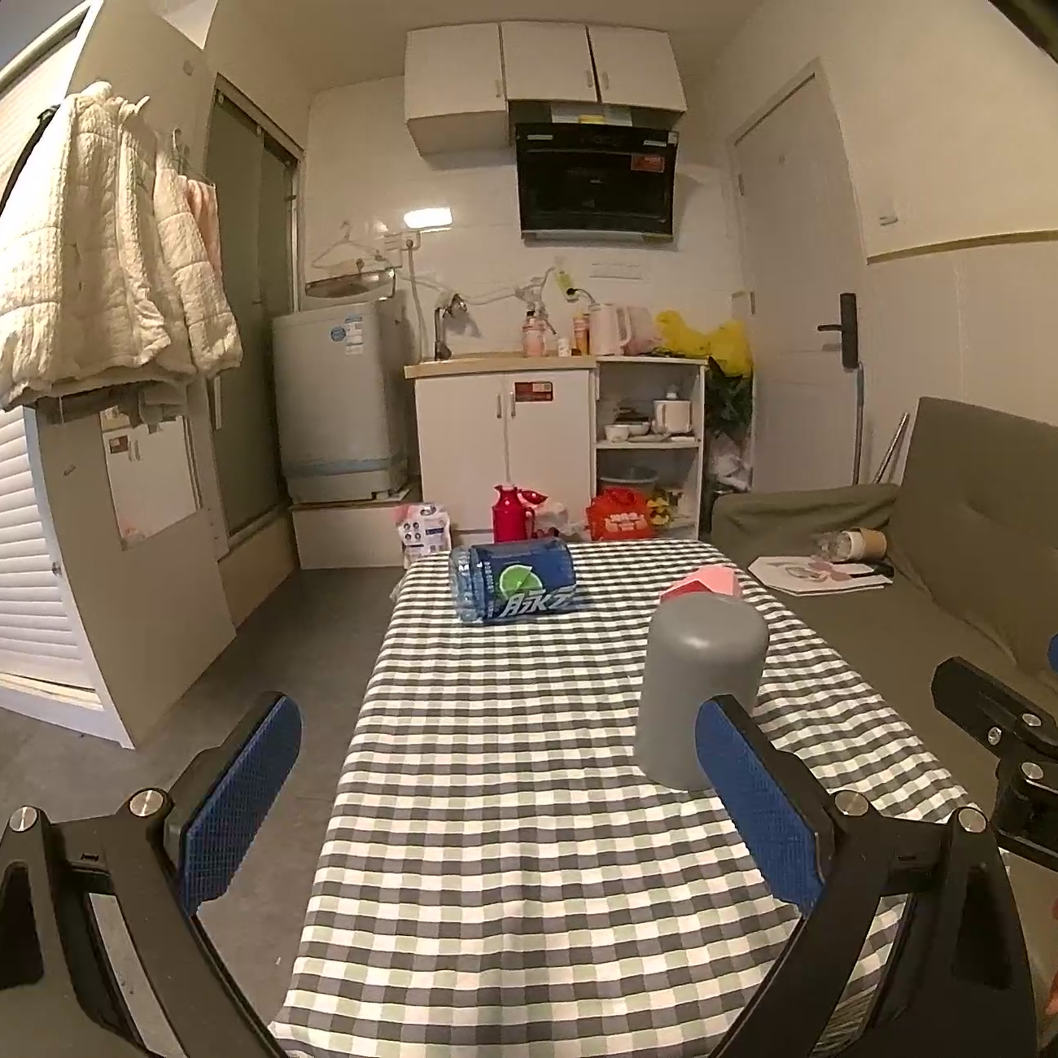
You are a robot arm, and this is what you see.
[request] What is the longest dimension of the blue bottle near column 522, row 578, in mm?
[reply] 113 millimetres
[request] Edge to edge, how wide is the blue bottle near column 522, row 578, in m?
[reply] 0.071 metres
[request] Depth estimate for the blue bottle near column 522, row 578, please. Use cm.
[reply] 45.1 centimetres
